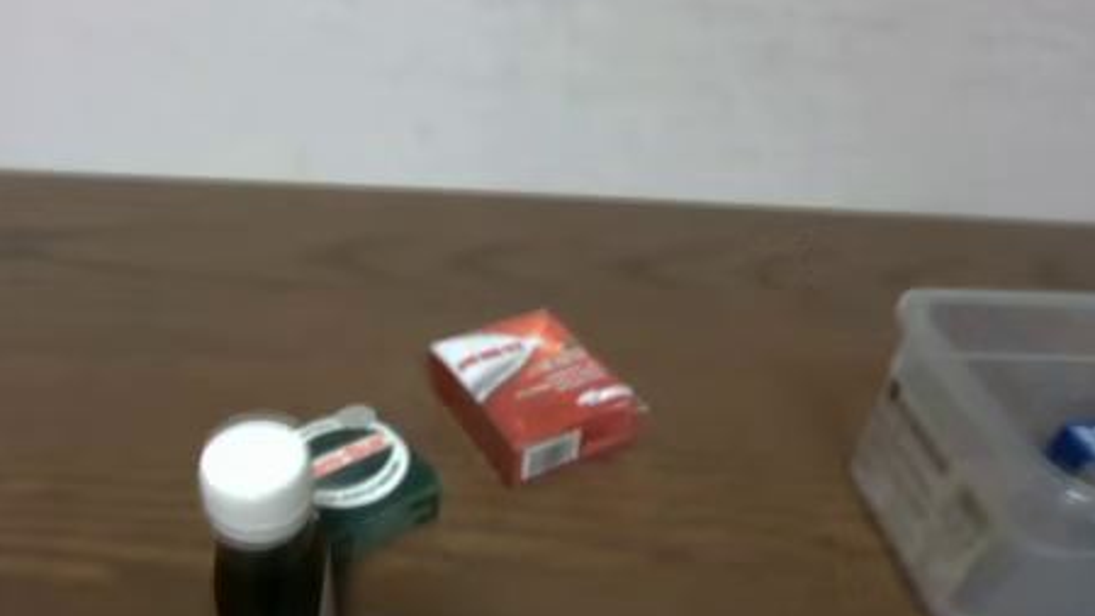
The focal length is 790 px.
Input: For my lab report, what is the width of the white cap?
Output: 2.9 centimeters
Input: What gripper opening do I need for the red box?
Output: 7.6 centimeters
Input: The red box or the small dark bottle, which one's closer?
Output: The small dark bottle
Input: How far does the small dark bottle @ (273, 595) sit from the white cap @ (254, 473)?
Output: 3.7 centimeters
